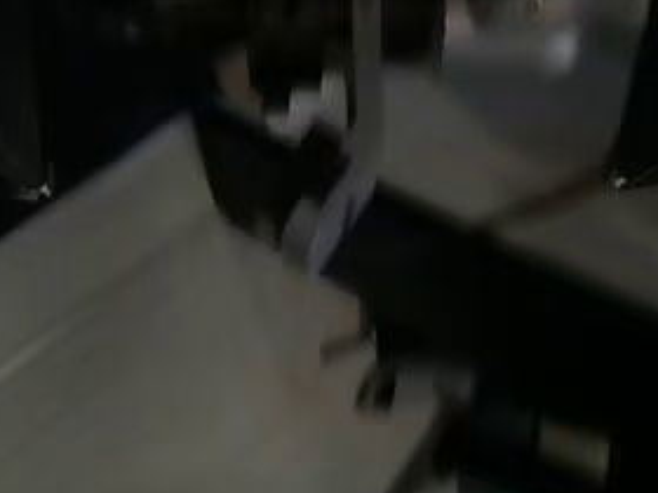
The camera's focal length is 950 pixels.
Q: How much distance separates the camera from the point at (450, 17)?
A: 32.3 cm
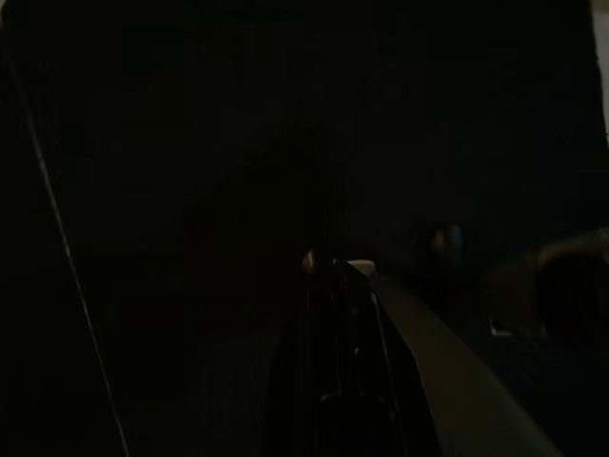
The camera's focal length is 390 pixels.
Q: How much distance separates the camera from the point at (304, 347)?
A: 7.4 cm
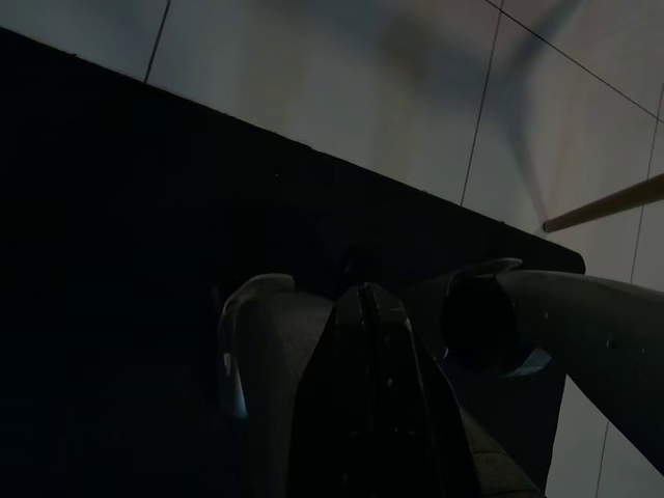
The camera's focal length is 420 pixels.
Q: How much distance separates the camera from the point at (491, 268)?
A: 44.5 cm
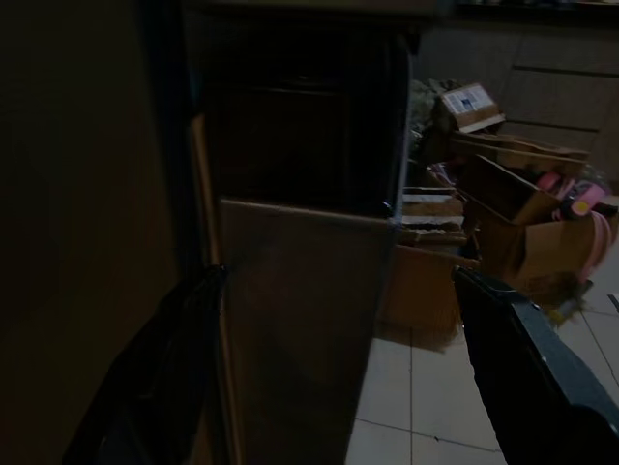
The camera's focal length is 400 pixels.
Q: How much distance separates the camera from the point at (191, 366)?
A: 8.3 cm
